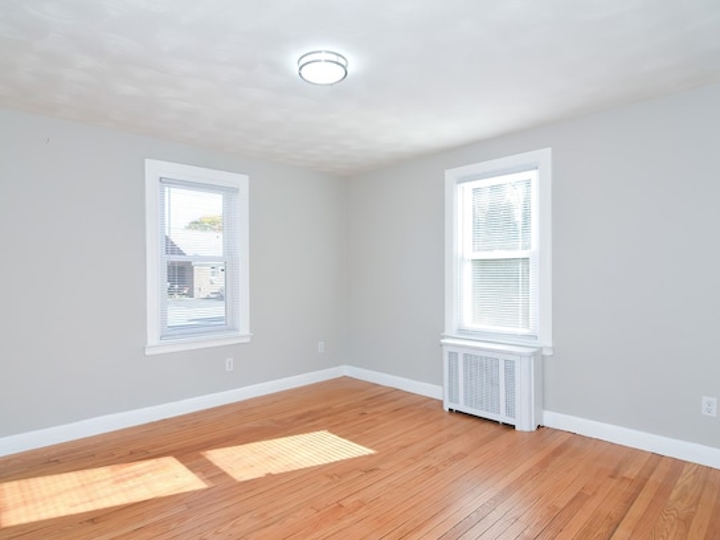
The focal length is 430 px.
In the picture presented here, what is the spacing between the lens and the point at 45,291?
128 inches

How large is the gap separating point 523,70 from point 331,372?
3936mm

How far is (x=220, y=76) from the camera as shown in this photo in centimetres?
267

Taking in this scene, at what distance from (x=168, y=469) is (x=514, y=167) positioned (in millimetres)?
3699

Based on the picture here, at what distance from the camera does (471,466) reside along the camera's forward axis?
2988mm

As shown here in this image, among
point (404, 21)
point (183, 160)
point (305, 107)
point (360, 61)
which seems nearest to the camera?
point (404, 21)

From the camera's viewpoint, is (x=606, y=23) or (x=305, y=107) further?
(x=305, y=107)

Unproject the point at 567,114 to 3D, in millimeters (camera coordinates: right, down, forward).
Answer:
(1633, -1231, 3506)

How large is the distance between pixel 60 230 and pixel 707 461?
4.99 m

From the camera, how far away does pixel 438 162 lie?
4.55 metres

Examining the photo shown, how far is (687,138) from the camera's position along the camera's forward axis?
10.2 feet

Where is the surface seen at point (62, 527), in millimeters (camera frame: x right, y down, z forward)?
(-1575, 1362, 2204)

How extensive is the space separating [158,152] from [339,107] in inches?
72.5

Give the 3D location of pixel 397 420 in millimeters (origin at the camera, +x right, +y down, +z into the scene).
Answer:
(334, 1358, 3912)

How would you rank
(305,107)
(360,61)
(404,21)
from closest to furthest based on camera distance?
(404,21), (360,61), (305,107)

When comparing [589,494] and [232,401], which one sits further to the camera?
[232,401]

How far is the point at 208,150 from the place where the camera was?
13.9ft

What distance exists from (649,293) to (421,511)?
7.50 ft

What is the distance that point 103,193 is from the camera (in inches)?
141

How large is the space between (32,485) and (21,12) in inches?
106

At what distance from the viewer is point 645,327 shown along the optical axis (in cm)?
328

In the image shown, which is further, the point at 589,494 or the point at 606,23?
the point at 589,494

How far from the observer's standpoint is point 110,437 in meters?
3.42
